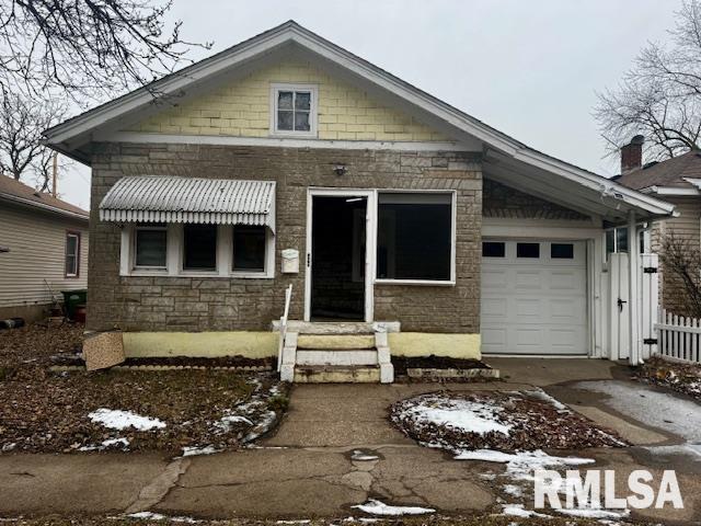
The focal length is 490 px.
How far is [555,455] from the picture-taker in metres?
4.69

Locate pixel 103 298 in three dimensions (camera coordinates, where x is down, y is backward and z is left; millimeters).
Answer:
(606, -8281, 4204)

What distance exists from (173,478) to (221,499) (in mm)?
648

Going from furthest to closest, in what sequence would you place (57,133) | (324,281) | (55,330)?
1. (55,330)
2. (324,281)
3. (57,133)

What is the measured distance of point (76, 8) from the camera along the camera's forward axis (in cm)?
610

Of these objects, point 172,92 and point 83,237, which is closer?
point 172,92

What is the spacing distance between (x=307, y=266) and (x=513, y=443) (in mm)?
4611

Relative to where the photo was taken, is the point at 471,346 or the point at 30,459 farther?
the point at 471,346

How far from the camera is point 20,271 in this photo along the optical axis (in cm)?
1516

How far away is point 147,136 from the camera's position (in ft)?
27.5

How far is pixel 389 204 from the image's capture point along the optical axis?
8.53 m

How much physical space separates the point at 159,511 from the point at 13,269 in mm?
14466

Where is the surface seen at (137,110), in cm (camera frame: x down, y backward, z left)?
(-255, -813, 356)

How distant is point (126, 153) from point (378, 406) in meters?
6.01

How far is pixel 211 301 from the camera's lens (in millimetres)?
8359

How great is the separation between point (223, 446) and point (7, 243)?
532 inches

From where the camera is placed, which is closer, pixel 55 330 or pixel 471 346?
pixel 471 346

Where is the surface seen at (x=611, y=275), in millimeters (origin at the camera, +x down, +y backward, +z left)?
(247, -9555, -5130)

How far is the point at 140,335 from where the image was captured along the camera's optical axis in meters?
8.30

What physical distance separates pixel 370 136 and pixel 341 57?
137cm

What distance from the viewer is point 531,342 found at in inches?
390

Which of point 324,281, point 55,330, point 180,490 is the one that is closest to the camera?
point 180,490

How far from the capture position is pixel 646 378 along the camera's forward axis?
8242 millimetres
